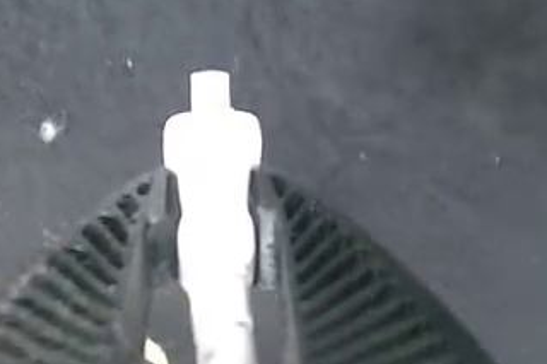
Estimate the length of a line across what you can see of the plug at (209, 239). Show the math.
True size ≈ 1.3 cm
Opposite edges: (176, 239), (255, 239)
Apparent size = 255 - 176 = 79 px
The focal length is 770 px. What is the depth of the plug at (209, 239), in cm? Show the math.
Depth = focal length × true size / apparent size = 770 × 1.3 / 79 = 12.7 cm
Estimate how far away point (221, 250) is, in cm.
12.4
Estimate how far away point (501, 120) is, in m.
0.178
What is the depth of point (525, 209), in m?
0.192
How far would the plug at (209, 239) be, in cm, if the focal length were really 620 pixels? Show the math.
Depth = focal length × true size / apparent size = 620 × 1.3 / 79 = 10.2 cm
